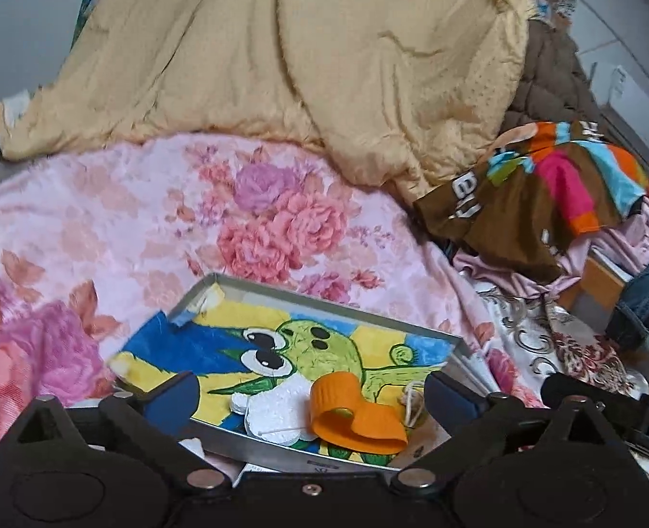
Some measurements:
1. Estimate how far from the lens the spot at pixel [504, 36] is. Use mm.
~659 millimetres.
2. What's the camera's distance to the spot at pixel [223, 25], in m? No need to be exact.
~0.71 metres.
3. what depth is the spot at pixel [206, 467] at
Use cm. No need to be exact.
~6 centimetres.
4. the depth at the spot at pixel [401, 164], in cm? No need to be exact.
~70 centimetres.
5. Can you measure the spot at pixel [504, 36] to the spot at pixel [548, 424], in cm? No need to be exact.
~91 centimetres.
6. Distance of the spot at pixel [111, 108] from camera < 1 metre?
Yes.
